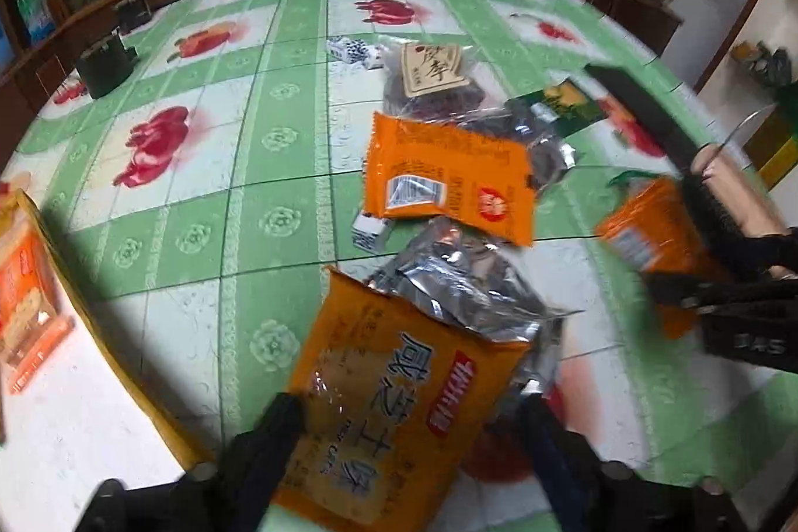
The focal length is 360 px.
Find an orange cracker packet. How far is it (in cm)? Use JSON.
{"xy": [394, 424], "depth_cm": 10.2}
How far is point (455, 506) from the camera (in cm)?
13.1
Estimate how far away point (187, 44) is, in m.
0.260
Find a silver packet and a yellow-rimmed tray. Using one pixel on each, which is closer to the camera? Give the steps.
Silver packet: pixel (464, 283), depth ≈ 14.4 cm
Yellow-rimmed tray: pixel (119, 376), depth ≈ 10.5 cm
Depths: 10.5 < 14.4
Closer to the camera: yellow-rimmed tray
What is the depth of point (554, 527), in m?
0.129
